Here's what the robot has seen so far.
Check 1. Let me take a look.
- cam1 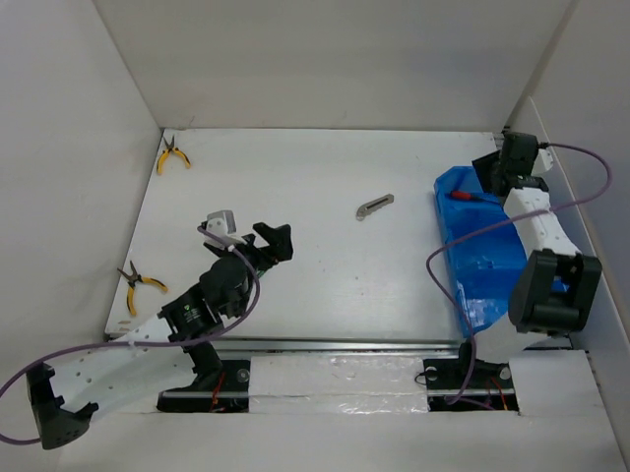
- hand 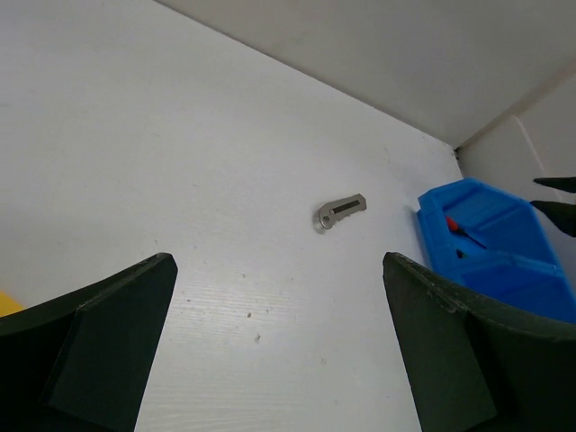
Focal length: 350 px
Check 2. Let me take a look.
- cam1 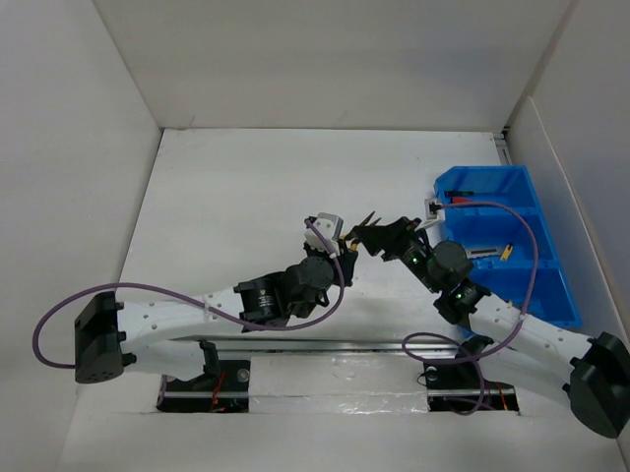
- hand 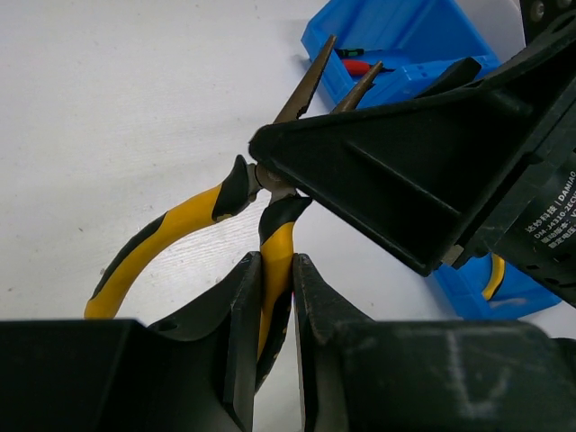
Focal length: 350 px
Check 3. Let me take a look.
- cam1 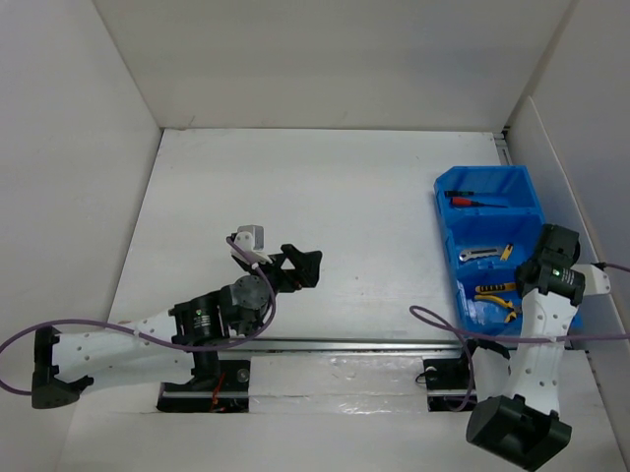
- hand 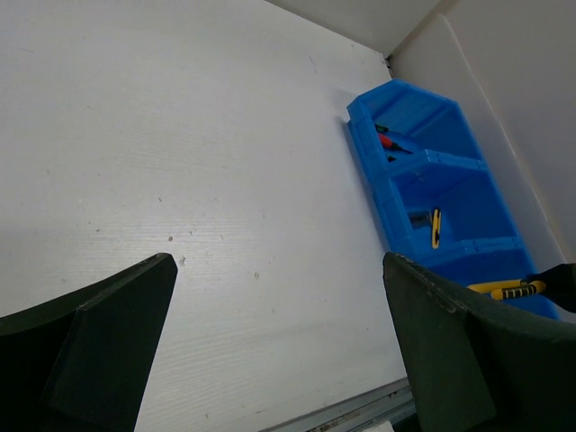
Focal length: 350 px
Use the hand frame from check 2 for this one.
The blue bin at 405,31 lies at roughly 59cm from the camera.
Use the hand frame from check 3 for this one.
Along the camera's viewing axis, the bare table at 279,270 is 44cm out.
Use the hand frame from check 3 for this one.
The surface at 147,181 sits 39cm from the camera.
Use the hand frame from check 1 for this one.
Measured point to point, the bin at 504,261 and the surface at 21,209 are 62cm apart.
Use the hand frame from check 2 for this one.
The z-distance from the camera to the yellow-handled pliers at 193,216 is 14cm.
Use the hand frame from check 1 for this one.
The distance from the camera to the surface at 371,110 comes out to 76cm.
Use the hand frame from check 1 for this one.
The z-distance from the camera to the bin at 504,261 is 53cm.
